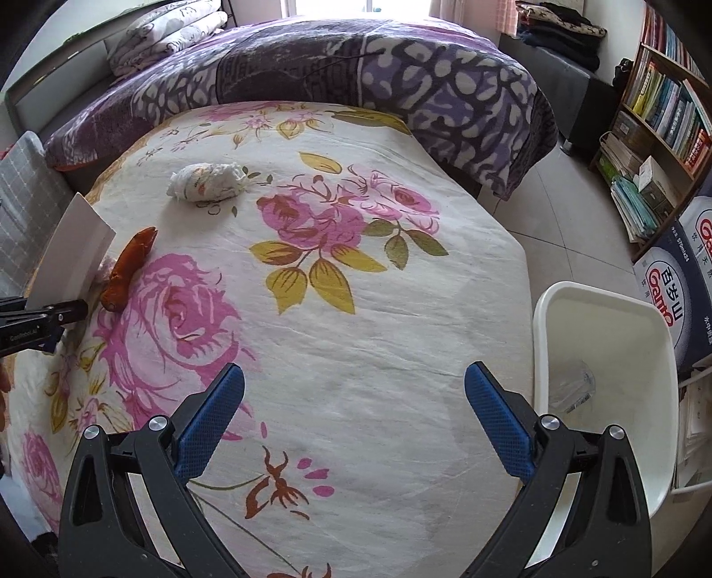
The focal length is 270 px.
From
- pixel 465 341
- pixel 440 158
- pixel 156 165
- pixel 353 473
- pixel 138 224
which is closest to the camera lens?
pixel 353 473

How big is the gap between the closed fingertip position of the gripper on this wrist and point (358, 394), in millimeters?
25

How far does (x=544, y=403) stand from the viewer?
0.425 ft

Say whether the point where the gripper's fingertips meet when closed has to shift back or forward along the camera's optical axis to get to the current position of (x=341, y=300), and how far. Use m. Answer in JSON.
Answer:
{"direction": "forward", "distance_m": 0.042}

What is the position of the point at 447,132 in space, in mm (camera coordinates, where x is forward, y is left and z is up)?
(344, -136, 235)

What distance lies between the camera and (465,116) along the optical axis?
312mm

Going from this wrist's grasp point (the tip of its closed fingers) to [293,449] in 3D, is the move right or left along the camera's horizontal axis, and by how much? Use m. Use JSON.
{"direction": "left", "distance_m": 0.035}

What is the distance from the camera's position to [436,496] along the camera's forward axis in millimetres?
113

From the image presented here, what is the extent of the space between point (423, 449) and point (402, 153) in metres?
0.28

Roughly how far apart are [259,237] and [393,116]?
0.26 m

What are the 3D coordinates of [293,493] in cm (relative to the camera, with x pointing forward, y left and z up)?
(11.6, 3.4, -11.0)

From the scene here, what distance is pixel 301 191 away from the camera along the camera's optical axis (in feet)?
0.70

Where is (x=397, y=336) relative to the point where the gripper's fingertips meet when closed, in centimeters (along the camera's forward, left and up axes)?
(3.0, -2.3, 1.0)

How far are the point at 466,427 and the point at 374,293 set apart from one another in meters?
0.10

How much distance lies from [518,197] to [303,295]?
0.69 metres

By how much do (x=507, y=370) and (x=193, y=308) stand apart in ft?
0.70

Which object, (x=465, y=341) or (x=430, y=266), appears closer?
(x=465, y=341)

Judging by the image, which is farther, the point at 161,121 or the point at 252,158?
the point at 161,121

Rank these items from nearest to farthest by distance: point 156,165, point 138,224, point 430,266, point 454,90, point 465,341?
point 465,341 → point 430,266 → point 138,224 → point 156,165 → point 454,90

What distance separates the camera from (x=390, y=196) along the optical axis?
22.6cm

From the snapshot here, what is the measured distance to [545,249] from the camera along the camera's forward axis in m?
0.53

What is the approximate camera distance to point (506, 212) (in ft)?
1.91

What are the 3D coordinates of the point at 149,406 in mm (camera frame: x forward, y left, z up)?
(134, 139, -78)

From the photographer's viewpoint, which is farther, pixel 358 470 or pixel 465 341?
pixel 465 341

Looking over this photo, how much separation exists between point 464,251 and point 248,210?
17.4 cm

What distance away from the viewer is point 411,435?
13.2 cm

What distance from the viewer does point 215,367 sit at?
0.15 m
